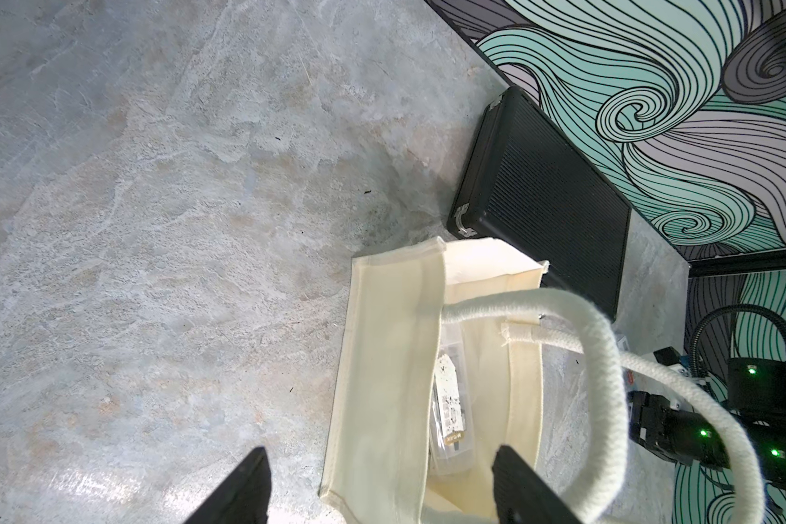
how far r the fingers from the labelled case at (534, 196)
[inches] 16.6
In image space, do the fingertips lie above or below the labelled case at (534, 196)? below
